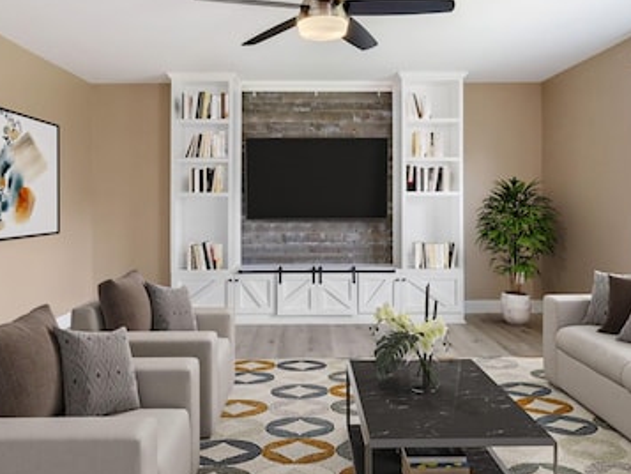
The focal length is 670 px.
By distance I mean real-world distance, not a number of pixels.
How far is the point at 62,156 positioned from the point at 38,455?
5.11 meters

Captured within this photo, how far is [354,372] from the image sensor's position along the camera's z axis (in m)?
3.28

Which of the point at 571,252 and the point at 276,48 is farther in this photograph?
the point at 571,252

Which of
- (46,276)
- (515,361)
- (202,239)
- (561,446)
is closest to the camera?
(561,446)

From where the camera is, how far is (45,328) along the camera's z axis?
2.51m

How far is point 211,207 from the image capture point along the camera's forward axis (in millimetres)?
7364

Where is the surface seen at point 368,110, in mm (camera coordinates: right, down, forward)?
(591, -1410, 7446)

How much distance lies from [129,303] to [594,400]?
8.78ft

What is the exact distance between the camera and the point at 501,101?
7.58 m

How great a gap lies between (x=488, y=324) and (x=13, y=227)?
4.62 meters

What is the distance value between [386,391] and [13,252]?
151 inches

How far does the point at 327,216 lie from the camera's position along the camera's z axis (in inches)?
291

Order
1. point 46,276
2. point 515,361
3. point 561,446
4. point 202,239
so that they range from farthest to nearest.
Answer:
point 202,239 > point 46,276 > point 515,361 > point 561,446

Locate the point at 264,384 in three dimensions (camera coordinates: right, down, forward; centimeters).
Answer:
(-35, 102, 458)

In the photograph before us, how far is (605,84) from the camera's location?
6044 mm

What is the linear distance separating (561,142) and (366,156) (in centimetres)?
206

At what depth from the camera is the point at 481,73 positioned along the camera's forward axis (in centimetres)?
705

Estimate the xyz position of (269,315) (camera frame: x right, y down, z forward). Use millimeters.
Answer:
(-485, 829, 7018)

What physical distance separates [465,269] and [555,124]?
186 cm

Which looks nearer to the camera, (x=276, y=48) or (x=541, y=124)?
(x=276, y=48)

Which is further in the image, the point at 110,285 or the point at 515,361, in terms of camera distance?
the point at 515,361

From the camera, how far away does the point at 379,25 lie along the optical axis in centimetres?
518

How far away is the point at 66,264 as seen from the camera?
6.66 metres
